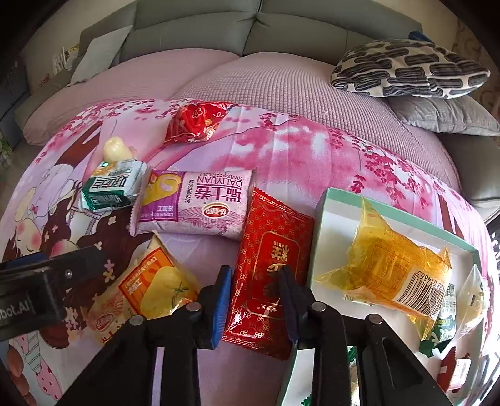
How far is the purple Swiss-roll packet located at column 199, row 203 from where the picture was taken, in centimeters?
Around 13.4 cm.
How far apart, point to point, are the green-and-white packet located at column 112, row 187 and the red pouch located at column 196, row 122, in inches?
Around 4.1 in.
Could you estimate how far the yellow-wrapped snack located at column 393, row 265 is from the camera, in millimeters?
Around 84 mm.
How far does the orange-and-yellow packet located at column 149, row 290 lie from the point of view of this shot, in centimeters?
Around 10.0 cm.
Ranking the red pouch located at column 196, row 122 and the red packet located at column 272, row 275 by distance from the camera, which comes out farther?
The red pouch.
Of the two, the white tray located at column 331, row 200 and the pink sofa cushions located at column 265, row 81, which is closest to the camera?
The white tray.
